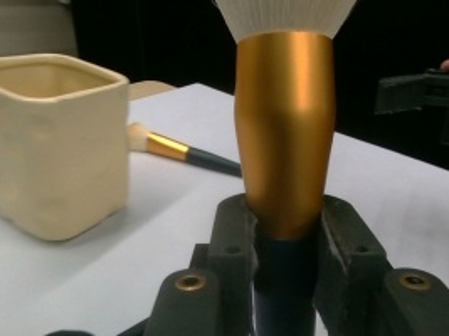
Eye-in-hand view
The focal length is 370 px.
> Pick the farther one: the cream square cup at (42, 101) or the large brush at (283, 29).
the cream square cup
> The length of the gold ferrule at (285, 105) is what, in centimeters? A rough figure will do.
4 centimeters
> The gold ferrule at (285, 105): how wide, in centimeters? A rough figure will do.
2 centimeters
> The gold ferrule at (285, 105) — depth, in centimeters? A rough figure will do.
7 centimeters
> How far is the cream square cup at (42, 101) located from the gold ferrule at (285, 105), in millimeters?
182 millimeters
